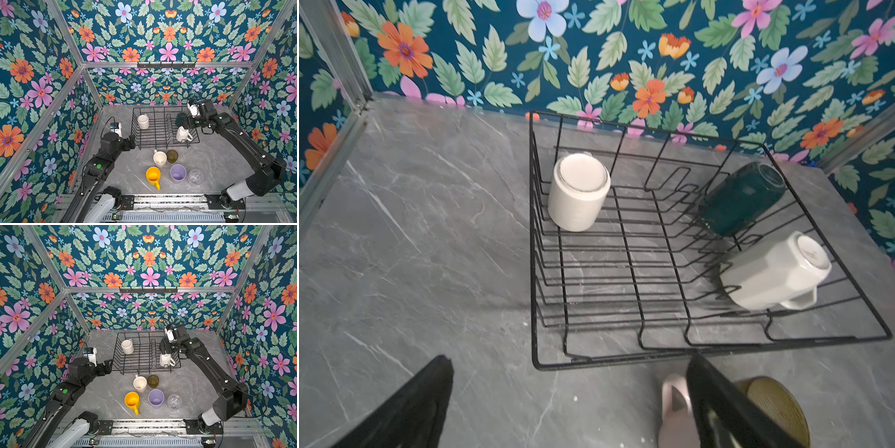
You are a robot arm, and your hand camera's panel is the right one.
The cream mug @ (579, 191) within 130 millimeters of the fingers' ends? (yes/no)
No.
